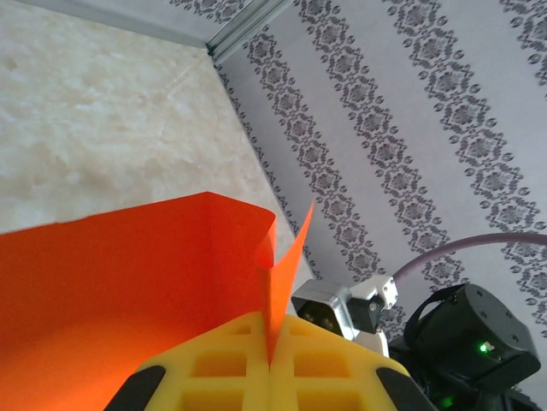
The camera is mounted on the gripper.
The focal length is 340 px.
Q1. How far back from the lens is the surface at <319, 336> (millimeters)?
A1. Roughly 76 mm.

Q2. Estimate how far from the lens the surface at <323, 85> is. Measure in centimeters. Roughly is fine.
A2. Roughly 64 cm.

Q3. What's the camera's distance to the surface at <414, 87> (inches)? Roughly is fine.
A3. Roughly 22 in.

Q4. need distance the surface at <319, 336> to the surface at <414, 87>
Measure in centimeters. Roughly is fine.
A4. Roughly 59 cm.

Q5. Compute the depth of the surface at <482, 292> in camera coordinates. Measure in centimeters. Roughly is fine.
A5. Roughly 27 cm.

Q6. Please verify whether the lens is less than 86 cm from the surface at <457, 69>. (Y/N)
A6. Y.

